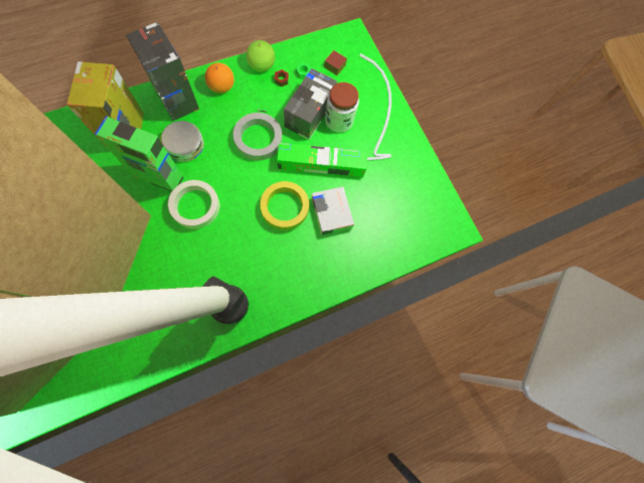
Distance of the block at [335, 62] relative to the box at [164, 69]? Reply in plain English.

Straight-line distance, the box at [164, 69] to the block at [335, 62]: 15.4 inches.

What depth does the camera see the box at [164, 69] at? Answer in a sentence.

In camera coordinates, the box at [164, 69] has a depth of 28.9 inches.

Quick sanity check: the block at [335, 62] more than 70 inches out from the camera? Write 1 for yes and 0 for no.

0

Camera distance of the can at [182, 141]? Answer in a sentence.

The camera is separated from the can at [182, 141] by 32.4 inches.

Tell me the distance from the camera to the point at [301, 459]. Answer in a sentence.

The point at [301, 459] has a depth from the camera of 55.4 inches.

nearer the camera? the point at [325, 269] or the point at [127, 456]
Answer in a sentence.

The nearer to the camera, of the point at [325, 269] and the point at [127, 456], is the point at [325, 269].

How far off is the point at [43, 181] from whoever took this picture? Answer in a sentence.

Judging by eye, the point at [43, 181] is 19.2 inches from the camera.

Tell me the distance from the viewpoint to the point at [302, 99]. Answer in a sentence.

The camera sees the point at [302, 99] at a depth of 32.7 inches.

